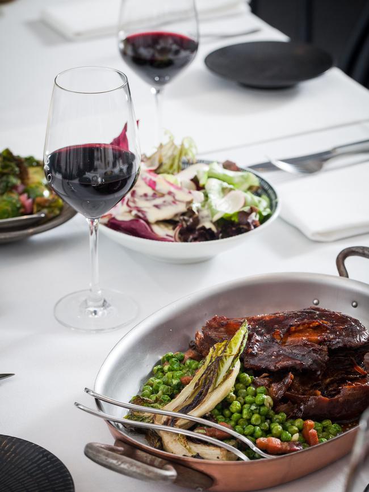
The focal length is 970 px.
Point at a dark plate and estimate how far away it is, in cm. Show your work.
Pixel: (268, 63)
Endpoints: (205, 63), (332, 62)
Apparent size = sqrt((332 - 205)**2 + (63 - 62)**2) = 127 px
Real size ~ 18.2 cm
Distance = focal length * real size / apparent size = 970 * 18.2 / 127 = 139.0 cm
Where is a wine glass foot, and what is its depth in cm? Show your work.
Pixel: (95, 315)
Endpoints: (54, 312), (138, 310)
Apparent size = sqrt((138 - 54)**2 + (312 - 310)**2) = 84 px
Real size ~ 7.7 cm
Distance = focal length * real size / apparent size = 970 * 7.7 / 84 = 88.9 cm
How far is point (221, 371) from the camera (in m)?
0.732
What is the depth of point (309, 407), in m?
0.730
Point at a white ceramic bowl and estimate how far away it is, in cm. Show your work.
Pixel: (192, 247)
Endpoints: (108, 237), (277, 215)
Apparent size = sqrt((277 - 108)**2 + (237 - 215)**2) = 170 px
Real size ~ 16.3 cm
Distance = focal length * real size / apparent size = 970 * 16.3 / 170 = 93.0 cm
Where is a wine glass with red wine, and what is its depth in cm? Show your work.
Pixel: (91, 175)
Endpoints: (89, 68), (96, 329)
Apparent size = sqrt((96 - 89)**2 + (329 - 68)**2) = 261 px
Real size ~ 22.1 cm
Distance = focal length * real size / apparent size = 970 * 22.1 / 261 = 82.1 cm
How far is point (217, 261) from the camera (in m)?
0.972
